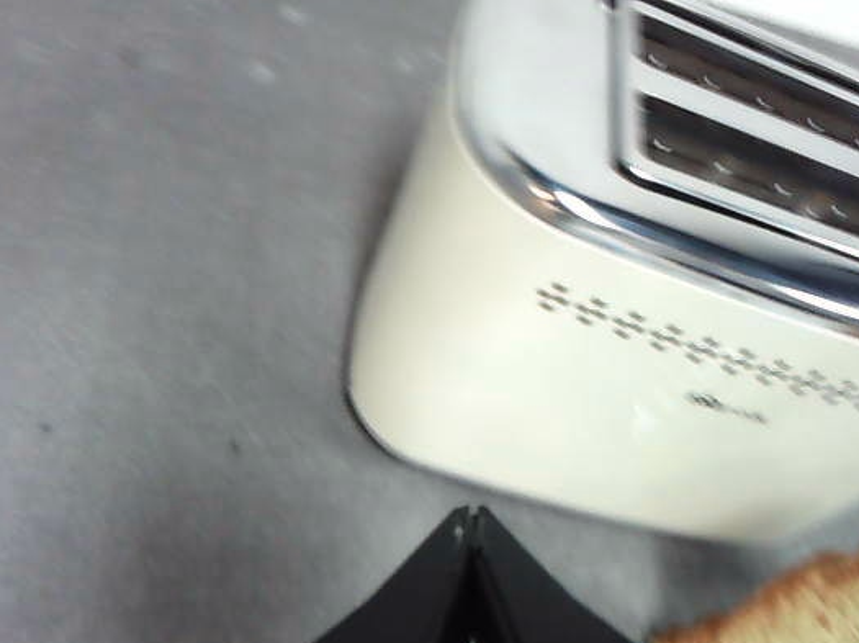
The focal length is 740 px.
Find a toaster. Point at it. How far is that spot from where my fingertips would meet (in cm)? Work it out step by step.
Where the fingertips would meet: at (470, 530), depth ≈ 13.3 cm
Toaster: at (671, 296), depth ≈ 21.9 cm
Forward = object depth − fingertip depth = 21.9 − 13.3 = 8.6 cm
Right of the fingertips ≈ 5.9 cm
Down from the fingertips ≈ -5.2 cm
Straight-line distance = √(forward² + right² + down²) = √(8.6² + 5.9² + (-5.2)²) = 11.7 cm
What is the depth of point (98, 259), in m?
0.355
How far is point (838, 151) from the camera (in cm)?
27.1
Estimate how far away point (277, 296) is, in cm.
37.7
